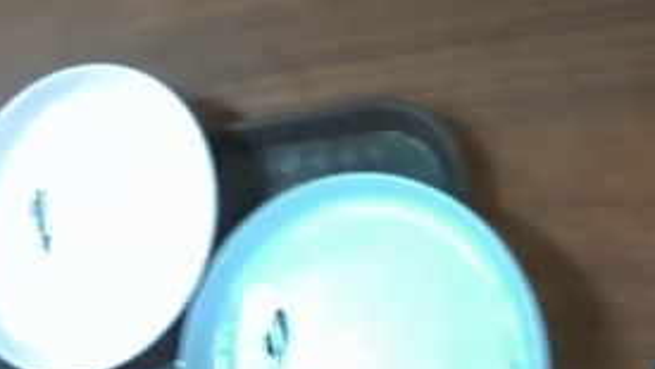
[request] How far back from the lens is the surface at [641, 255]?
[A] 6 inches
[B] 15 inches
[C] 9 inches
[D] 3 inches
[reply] B
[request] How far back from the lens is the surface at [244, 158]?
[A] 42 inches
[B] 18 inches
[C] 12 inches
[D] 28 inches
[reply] B
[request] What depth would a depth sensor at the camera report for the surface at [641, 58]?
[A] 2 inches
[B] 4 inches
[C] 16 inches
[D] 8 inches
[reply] C
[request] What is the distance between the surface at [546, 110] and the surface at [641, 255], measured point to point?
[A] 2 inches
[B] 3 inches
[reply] B
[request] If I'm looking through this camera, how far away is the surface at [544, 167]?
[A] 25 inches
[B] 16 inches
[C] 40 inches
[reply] B
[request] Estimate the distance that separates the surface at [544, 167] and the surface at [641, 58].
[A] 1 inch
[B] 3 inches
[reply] B
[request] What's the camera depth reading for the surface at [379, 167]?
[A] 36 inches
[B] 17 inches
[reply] B
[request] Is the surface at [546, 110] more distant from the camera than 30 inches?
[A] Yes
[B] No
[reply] B
